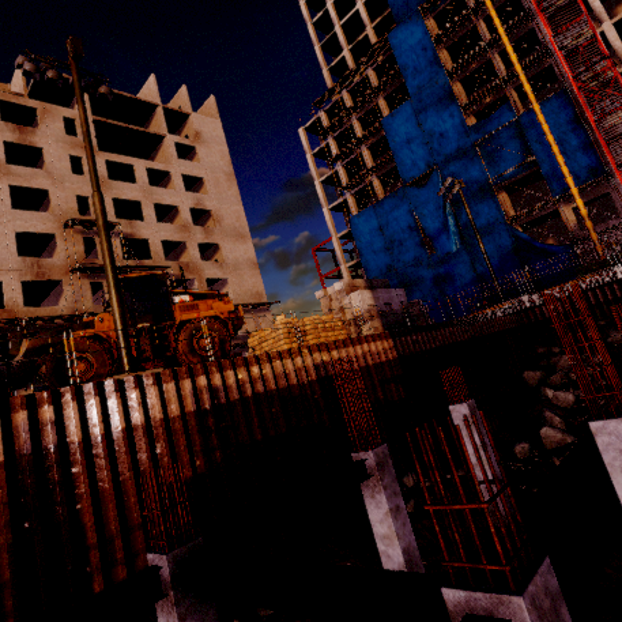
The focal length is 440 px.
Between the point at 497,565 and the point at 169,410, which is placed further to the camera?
the point at 169,410

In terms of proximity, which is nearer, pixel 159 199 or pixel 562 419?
pixel 562 419

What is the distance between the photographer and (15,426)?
926cm

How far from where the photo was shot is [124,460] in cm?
1052

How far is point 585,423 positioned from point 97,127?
46.0 metres

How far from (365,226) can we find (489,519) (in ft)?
156

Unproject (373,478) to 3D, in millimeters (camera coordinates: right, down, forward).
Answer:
(1385, 3688, 9969)

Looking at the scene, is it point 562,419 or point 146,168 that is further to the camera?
point 146,168

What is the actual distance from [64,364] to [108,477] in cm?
490

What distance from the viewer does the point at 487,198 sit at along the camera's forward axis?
39.7 metres

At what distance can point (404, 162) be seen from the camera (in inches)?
1777

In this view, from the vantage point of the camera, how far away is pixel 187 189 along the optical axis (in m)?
50.0

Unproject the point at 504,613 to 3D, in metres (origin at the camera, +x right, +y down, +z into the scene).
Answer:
(1.30, 2.02, 3.09)

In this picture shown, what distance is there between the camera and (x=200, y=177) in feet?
155

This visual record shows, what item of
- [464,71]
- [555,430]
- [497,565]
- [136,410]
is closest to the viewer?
[497,565]

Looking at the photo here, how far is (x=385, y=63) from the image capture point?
49.0 m

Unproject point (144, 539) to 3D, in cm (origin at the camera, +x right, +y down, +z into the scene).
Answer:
(-384, 524, 1032)

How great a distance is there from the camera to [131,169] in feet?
141

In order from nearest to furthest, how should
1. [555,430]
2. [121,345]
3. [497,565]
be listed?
[497,565], [121,345], [555,430]

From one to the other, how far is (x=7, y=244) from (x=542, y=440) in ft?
121

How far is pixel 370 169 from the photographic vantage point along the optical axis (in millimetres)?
48694

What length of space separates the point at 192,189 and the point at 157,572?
4854cm

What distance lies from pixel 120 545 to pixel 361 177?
152ft
